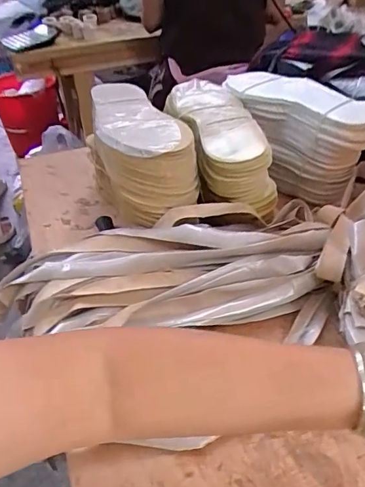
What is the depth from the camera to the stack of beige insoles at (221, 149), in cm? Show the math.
Edges: (199, 79), (262, 218)
Actual size parallel to the image plane ≈ 21.7 cm
Size in pixels = √((262 - 199)² + (218 - 79)²) = 153 px
Focal length ≈ 430 px
Distance = focal length × actual size / size in pixels = 430 × 21.7 / 153 = 61.0 cm
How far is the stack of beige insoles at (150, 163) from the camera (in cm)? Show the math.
Edges: (137, 86), (138, 225)
Actual size parallel to the image plane ≈ 19.2 cm
Size in pixels = √((138 - 137)² + (225 - 86)²) = 139 px
Distance = focal length × actual size / size in pixels = 430 × 19.2 / 139 = 59.4 cm
